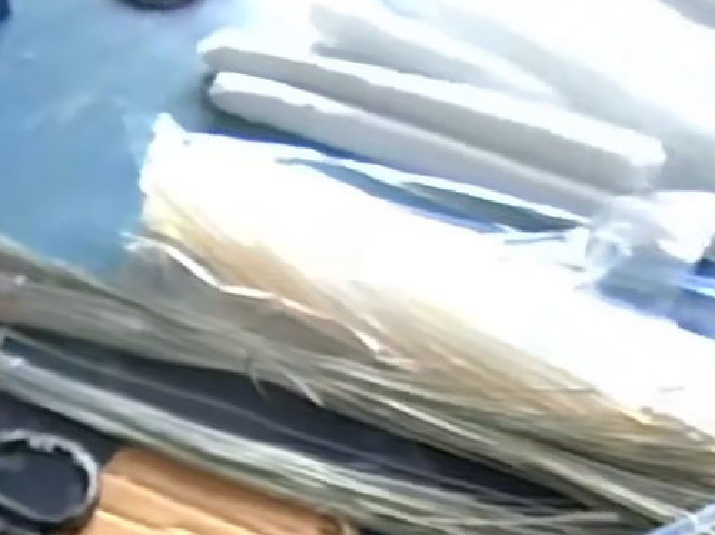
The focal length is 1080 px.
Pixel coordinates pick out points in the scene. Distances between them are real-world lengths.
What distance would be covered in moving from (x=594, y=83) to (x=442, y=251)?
6.89 inches

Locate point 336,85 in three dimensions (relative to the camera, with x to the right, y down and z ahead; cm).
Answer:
(-1.4, -12.2, 72.6)

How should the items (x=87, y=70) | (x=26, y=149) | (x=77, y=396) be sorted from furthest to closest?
(x=87, y=70)
(x=26, y=149)
(x=77, y=396)

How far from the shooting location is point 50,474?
19.65 inches

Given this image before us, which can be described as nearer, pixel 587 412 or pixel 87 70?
pixel 587 412

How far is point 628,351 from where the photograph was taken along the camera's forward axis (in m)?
0.532

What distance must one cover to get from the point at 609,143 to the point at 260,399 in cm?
26.7

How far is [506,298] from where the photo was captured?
22.30 inches

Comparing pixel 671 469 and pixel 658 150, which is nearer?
pixel 671 469

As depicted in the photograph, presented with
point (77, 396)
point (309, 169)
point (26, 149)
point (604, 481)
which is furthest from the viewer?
point (26, 149)

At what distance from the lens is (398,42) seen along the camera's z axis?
737mm

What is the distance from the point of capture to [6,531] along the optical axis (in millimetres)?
476

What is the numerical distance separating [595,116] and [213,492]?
33.7 cm

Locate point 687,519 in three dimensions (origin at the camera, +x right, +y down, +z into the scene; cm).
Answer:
(13.6, 10.4, 44.4)

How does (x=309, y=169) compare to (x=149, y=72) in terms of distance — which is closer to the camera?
(x=309, y=169)

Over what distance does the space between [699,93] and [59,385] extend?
0.408 meters

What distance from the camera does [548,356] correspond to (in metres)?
0.536

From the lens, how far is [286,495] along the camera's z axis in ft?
1.628

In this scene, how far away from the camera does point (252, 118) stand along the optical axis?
0.726 metres

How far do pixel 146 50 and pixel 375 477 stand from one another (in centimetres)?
43.9

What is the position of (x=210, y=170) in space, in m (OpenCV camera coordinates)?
(-0.085, -0.056, 0.626)

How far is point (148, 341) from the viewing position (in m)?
0.564
